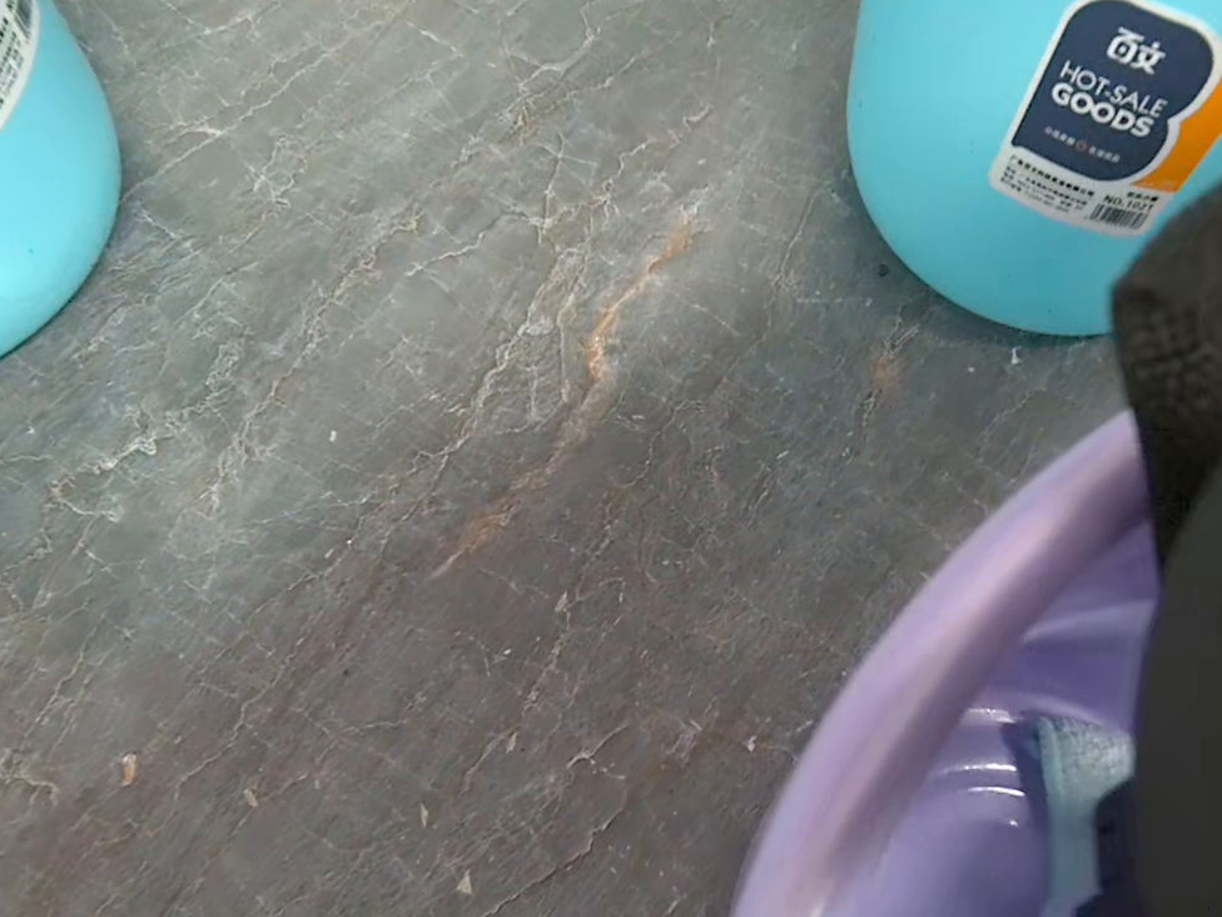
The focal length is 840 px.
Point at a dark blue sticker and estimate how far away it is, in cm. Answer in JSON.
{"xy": [1131, 65], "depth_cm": 22.2}
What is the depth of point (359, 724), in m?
0.272
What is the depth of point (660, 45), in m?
0.385
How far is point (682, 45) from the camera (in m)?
0.386
